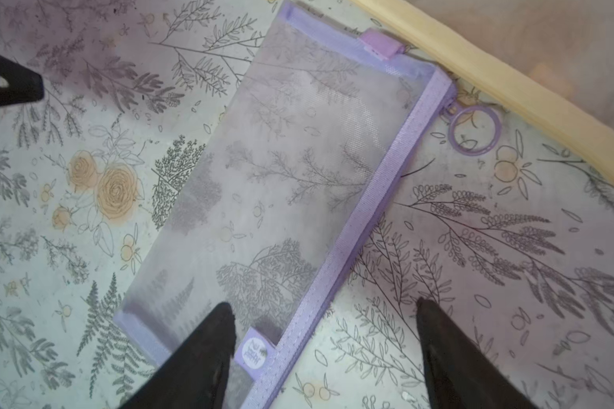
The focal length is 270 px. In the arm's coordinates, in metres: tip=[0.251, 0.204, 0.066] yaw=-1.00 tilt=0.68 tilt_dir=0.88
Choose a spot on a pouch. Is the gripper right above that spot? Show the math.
Pouch: at (298, 182)
Spot straight below the gripper: (350, 282)
Offset right in the picture ≈ -0.032 m
Offset up in the picture ≈ 0.054 m
Picture right, in the arm's axes = (cos(yaw), sin(yaw)) = (cos(-1.00), sin(-1.00)) = (0.540, -0.841)
Picture up, in the arm's axes = (-sin(yaw), cos(yaw)) = (0.841, 0.540)
Move = offset right * picture right + offset up * picture up = -0.032 * (0.540, -0.841) + 0.054 * (0.841, 0.540) = (0.028, 0.056) m
New position = tip + move = (0.251, 0.204) + (0.028, 0.056) = (0.279, 0.260) m
Length of the move = sqrt(0.028^2 + 0.056^2) = 0.063 m
Lined up (within 0.02 m)? 0.063 >= 0.02, so no
